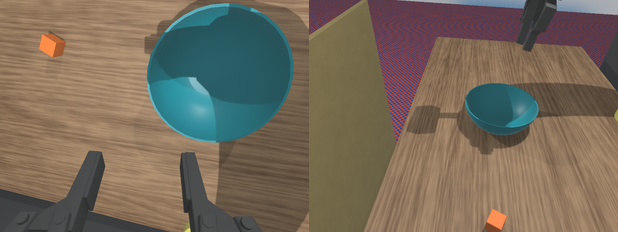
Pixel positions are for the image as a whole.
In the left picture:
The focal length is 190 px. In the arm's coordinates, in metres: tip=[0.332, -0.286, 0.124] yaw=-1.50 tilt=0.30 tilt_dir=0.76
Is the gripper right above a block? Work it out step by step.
Block: at (52, 45)
Going straight down, the gripper lands at: (179, 76)
Error right in the picture: about -0.203 m
Error up in the picture: about 0.043 m
Picture right, in the arm's axes = (cos(yaw), sin(yaw)) = (cos(-1.50), sin(-1.50)) = (0.071, -0.997)
Picture up, in the arm's axes = (-sin(yaw), cos(yaw)) = (0.997, 0.071)
Move = error right * picture right + error up * picture up = -0.203 * (0.071, -0.997) + 0.043 * (0.997, 0.071) = (0.028, 0.205) m
New position = tip + move = (0.332, -0.286) + (0.028, 0.205) = (0.360, -0.081) m
Length of the move = sqrt(0.028^2 + 0.205^2) = 0.207 m
Lined up (within 0.02 m)? 0.207 >= 0.02, so no
